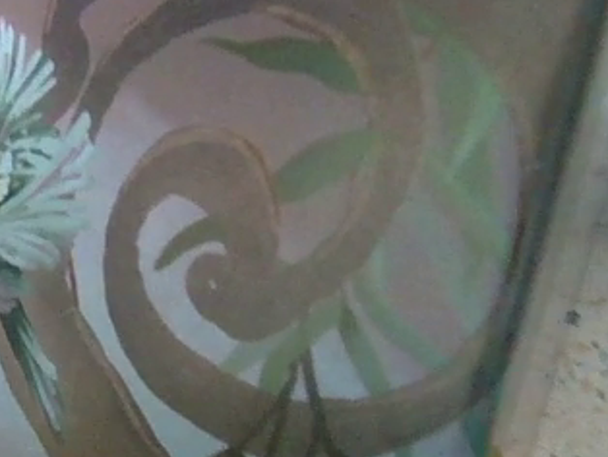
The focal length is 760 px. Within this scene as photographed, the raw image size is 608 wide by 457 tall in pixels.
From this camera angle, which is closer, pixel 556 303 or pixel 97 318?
pixel 97 318

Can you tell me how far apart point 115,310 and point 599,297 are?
0.09 meters

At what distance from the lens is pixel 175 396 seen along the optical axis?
0.255 feet

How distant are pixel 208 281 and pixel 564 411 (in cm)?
8.9

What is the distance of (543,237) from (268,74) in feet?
0.10

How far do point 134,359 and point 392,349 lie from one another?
0.03 meters

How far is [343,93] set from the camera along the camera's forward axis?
73 mm

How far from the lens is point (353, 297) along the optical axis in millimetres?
73

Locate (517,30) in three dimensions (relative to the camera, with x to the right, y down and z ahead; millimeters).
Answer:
(18, -17, 69)

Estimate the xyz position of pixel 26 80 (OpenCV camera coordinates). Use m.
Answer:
(-0.032, -0.017, 0.084)

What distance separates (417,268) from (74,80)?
42 millimetres

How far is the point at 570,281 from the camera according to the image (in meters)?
0.14

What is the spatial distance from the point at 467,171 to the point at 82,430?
49 millimetres

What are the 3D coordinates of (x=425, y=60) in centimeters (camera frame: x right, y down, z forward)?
(1.1, -1.5, 7.1)

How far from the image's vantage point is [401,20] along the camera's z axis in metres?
0.07

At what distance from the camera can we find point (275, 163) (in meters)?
0.07

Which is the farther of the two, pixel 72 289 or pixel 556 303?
pixel 556 303

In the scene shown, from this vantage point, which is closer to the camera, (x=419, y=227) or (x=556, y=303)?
(x=419, y=227)

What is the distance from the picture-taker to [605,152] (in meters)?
0.14

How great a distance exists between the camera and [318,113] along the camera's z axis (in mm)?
73

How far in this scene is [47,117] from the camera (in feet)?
0.27
